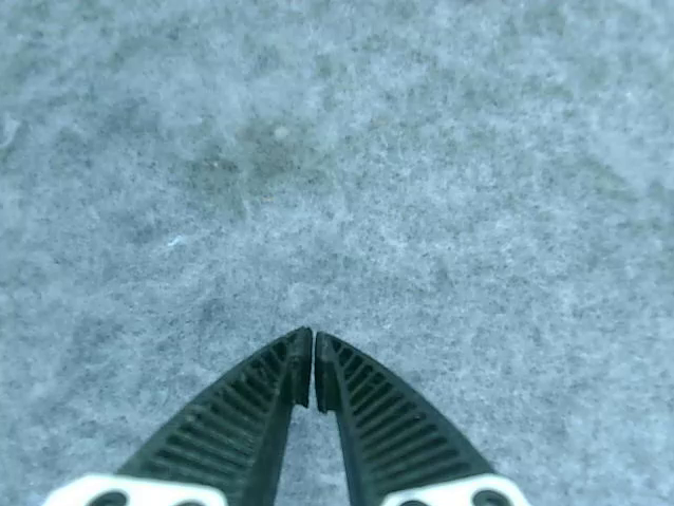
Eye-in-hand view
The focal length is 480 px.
1. closer to camera: the spot at (614, 340) or the spot at (207, 410)?
the spot at (207, 410)
2. What's the distance to the spot at (244, 138) from the camera position (mm)?
approx. 149 mm
3. Can you tell how far the spot at (173, 100) is from the camera (mm)?
approx. 154 mm
4. depth from camera for the spot at (354, 295)
Use mm.
approx. 138 mm
